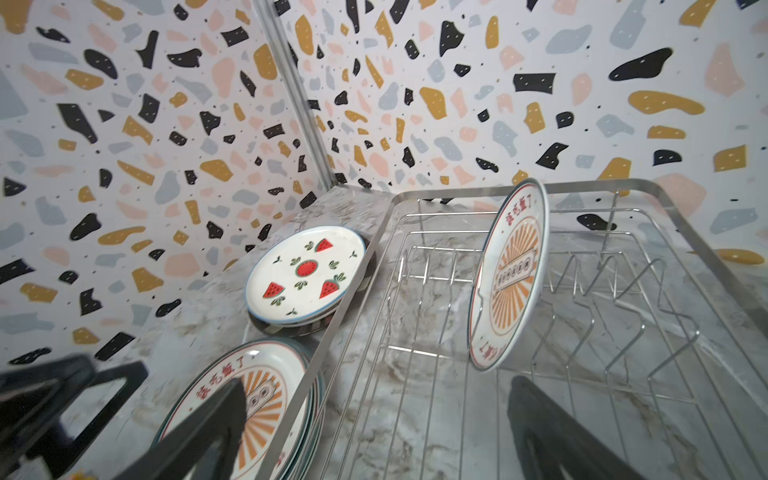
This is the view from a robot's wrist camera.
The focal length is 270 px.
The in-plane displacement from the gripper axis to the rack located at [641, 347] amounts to 275 mm to the right and 132 mm down.
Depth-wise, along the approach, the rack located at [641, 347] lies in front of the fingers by 136 mm.
